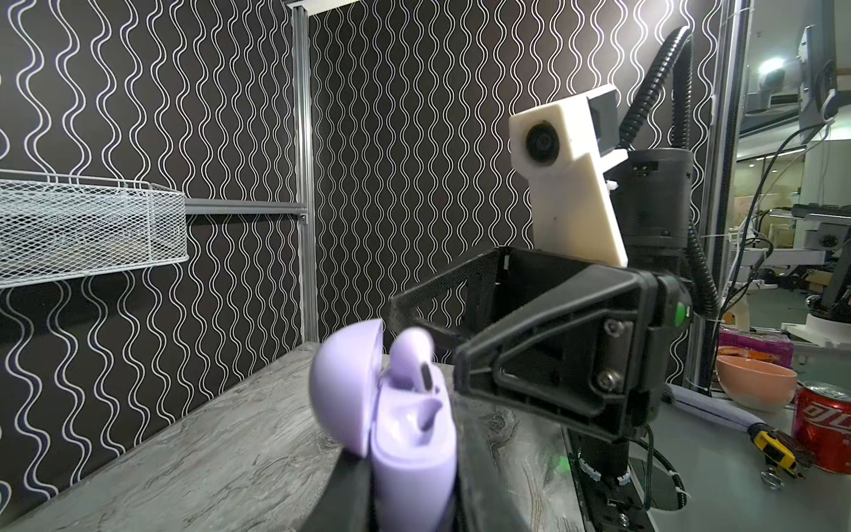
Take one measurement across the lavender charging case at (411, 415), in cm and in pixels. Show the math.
True span ≈ 2.7 cm
Edges: (351, 451), (447, 394)
Apparent span = √((447 - 351)² + (451 - 394)²) = 112 px
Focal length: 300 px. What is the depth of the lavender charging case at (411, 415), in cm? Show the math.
Distance from the camera = focal length · true span / apparent span = 300 · 2.7 / 112 = 7.2 cm
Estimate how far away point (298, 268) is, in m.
0.954
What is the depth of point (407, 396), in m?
0.079
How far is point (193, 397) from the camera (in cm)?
64.2
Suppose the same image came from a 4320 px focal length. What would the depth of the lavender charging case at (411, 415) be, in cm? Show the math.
Distance from the camera = focal length · true span / apparent span = 4320 · 2.7 / 112 = 104.1 cm
